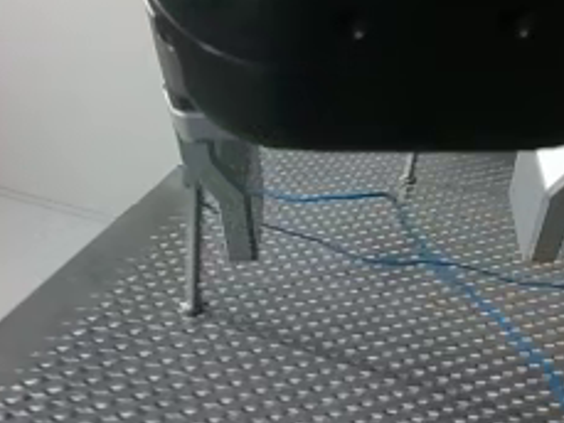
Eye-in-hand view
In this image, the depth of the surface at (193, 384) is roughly 0.580 m.
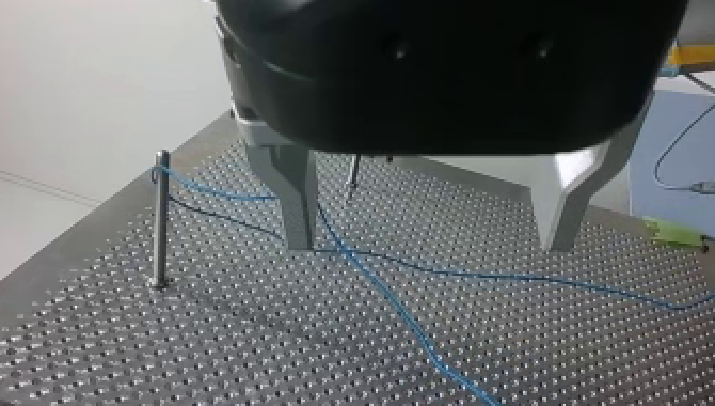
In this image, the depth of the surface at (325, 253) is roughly 0.787 m.
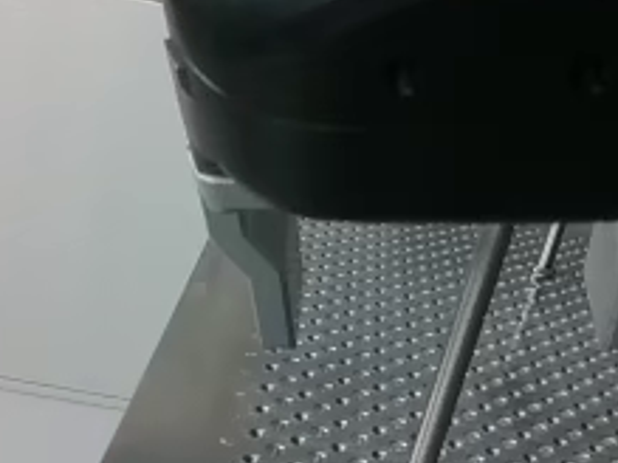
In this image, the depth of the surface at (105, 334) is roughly 1.443 m.
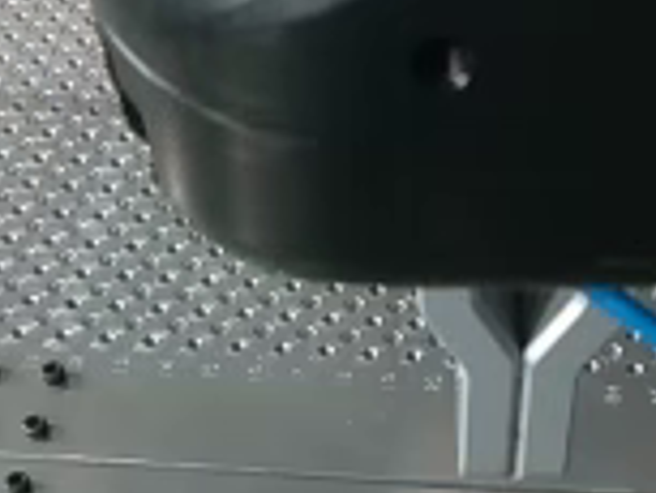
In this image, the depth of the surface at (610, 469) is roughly 0.534 m.
